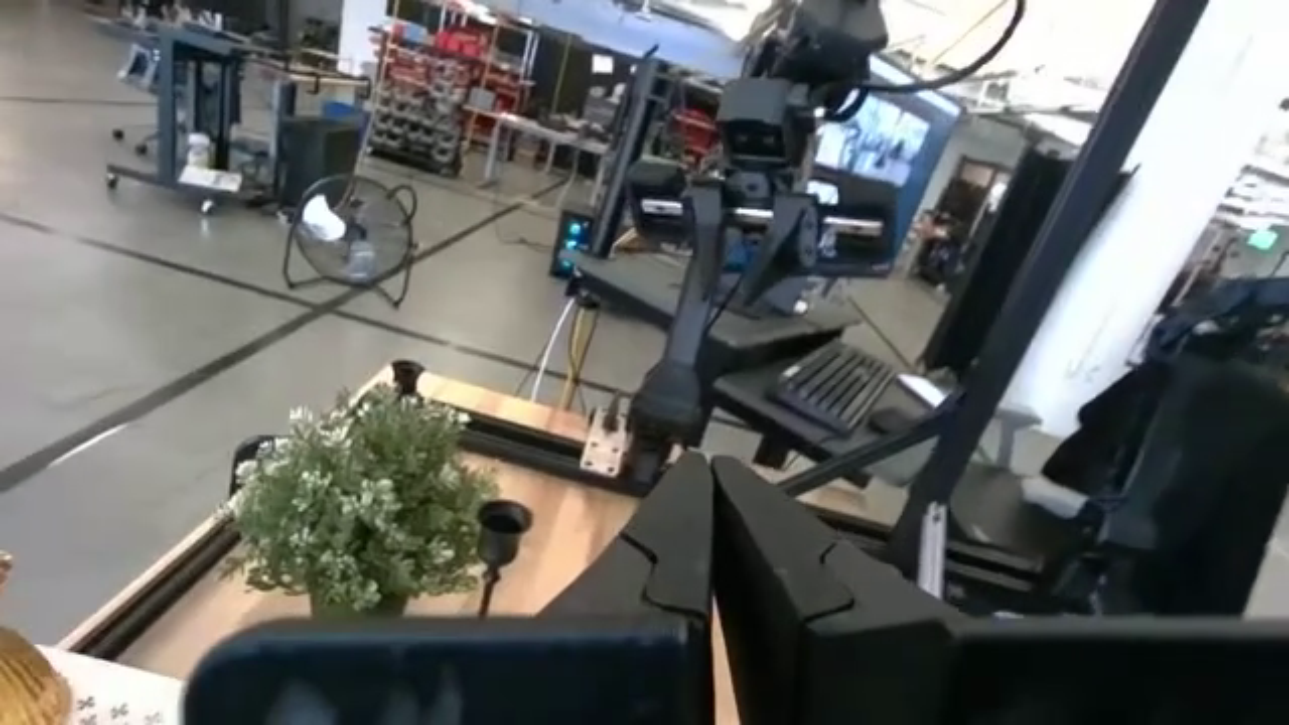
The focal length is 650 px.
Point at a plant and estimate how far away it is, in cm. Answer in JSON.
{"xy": [355, 504], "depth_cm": 40.8}
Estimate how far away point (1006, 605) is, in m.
0.796
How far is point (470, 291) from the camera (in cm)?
291.3
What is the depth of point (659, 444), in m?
0.740
